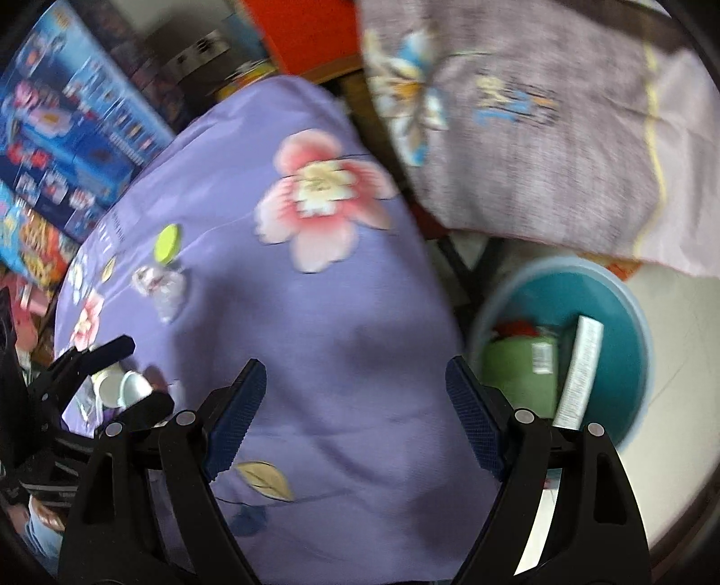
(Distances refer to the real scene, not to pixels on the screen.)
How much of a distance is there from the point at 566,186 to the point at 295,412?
1.138 feet

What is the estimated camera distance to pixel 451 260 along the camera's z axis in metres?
0.707

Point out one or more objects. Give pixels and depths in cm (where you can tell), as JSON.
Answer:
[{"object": "long white box", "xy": [581, 374], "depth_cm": 22.4}, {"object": "green box", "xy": [518, 374], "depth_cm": 26.0}, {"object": "purple floral cloth", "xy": [342, 324], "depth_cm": 19.7}, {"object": "wrapper", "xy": [162, 288], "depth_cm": 24.5}, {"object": "teal bin", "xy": [630, 315]}, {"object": "grey-lilac cloth", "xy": [540, 135], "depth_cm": 23.7}]

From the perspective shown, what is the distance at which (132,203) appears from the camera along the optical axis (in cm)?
38.0

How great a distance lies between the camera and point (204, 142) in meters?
0.358

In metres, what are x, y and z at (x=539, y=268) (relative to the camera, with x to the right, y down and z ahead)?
(0.182, -0.021, 0.231)

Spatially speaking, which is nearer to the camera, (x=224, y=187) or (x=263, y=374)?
(x=263, y=374)

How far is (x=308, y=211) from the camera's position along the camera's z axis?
24.2 centimetres

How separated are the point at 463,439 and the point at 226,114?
511 millimetres

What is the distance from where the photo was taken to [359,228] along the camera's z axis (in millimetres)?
214

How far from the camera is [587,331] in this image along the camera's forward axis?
0.239m

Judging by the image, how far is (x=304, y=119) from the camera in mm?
277

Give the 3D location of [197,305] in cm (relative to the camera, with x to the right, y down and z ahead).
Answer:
(-16.5, 1.6, 25.5)

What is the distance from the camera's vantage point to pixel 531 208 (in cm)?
24.9

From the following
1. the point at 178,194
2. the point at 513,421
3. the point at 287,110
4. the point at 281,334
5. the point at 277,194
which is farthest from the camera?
the point at 178,194

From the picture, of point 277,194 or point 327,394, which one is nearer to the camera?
point 327,394

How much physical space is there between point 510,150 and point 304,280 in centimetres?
27.4

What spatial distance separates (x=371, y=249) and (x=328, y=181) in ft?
0.267
